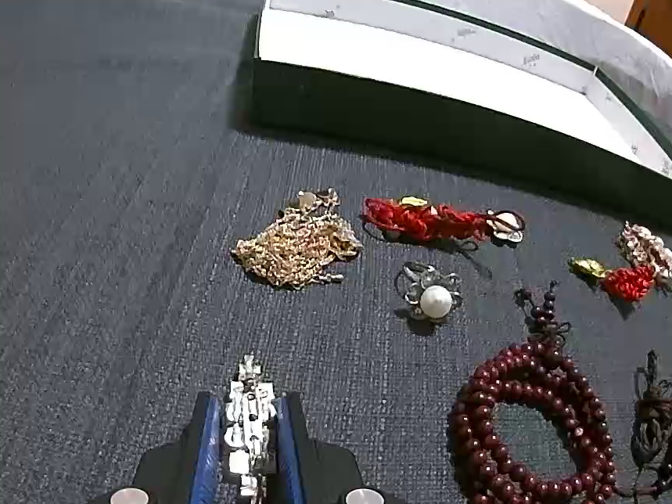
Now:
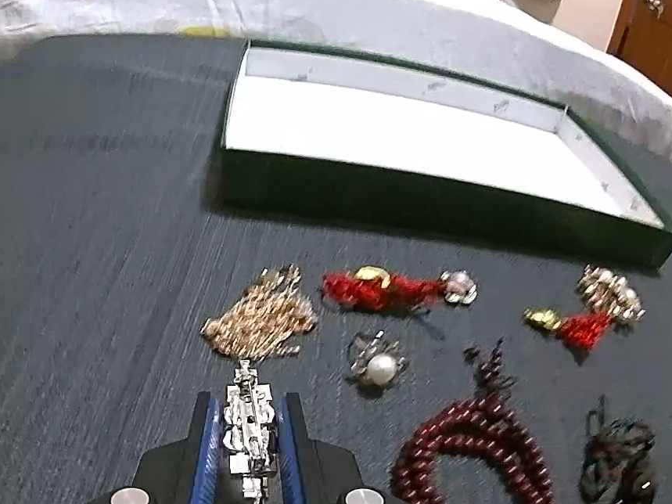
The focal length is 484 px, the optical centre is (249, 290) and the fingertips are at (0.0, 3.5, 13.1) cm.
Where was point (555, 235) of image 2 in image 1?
[594, 186]
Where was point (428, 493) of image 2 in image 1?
[492, 442]
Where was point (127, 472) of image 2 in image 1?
[144, 416]
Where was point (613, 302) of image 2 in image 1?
[653, 260]
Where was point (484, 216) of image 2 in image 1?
[525, 157]
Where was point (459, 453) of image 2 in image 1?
[518, 400]
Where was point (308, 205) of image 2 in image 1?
[345, 128]
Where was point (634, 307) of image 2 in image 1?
out of view
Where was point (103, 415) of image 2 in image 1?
[117, 344]
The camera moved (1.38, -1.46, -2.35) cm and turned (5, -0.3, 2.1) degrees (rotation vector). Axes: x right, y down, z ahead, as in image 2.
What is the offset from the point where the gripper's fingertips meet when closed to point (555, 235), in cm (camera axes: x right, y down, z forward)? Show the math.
Same point in image 1: (594, 186)
Lens distortion: too large to triangulate
Estimated depth ~ 25.2 cm
Right of the camera ~ 18.8 cm
Down from the camera ~ -3.3 cm
Offset = (right, down, depth) - fingertips = (18.8, -3.3, 25.2) - (0.0, 3.5, 13.1) = (18.8, -6.8, 12.1) cm
Would the fingertips close on that exact spot? no
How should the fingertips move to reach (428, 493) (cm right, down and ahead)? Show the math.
Same point in image 1: (492, 442)
Lens distortion: too large to triangulate
Estimated depth ~ 14.1 cm
Right of the camera ~ 5.9 cm
Down from the camera ~ 6.7 cm
Offset = (right, down, depth) - fingertips = (5.9, 6.7, 14.1) - (0.0, 3.5, 13.1) = (5.9, 3.2, 1.0) cm
Would the fingertips close on that exact spot? no
